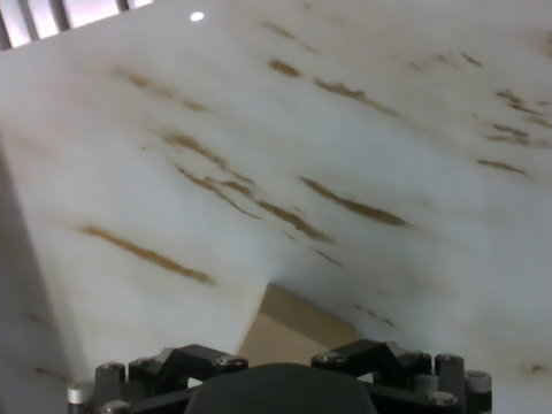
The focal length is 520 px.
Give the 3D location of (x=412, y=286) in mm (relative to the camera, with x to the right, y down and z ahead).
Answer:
(83, 49, 315)

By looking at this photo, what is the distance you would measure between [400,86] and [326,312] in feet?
0.468

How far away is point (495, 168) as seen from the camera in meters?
0.304

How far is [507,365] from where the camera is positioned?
315mm

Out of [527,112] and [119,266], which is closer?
[527,112]

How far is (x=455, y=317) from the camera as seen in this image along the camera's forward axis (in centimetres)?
31.5

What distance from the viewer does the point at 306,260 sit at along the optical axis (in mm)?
318

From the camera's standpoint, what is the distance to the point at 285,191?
31.5 cm

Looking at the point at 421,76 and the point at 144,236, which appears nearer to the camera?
the point at 421,76

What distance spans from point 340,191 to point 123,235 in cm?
13.7

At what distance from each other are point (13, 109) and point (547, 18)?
1.052 ft

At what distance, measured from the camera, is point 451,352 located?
1.039 feet

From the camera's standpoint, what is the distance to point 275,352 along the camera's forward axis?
0.859ft

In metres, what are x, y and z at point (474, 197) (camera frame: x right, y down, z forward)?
(0.118, -0.006, 0.306)

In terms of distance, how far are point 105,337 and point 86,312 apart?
0.020m

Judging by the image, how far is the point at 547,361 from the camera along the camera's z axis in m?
0.313

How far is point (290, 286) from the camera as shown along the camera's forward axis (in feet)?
1.051

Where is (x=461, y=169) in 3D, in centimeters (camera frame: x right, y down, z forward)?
(11.0, -2.2, 30.5)

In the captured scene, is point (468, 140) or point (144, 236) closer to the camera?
point (468, 140)

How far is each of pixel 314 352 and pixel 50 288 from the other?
0.178 meters

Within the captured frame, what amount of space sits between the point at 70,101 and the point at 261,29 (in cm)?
12.4
